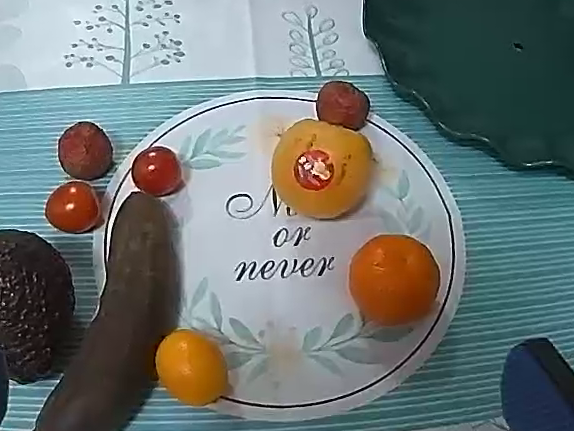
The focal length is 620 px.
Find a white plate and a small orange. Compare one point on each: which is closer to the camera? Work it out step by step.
White plate: pixel (300, 356), depth ≈ 28.8 cm
Small orange: pixel (191, 368), depth ≈ 25.7 cm
Comparison: 25.7 < 28.8
Closer to the camera: small orange
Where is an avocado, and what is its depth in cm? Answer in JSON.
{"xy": [13, 303], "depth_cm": 24.8}
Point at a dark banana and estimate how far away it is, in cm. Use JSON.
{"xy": [121, 331], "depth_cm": 26.3}
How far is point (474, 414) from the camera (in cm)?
26.8
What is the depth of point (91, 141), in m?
0.332
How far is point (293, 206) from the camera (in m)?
0.314
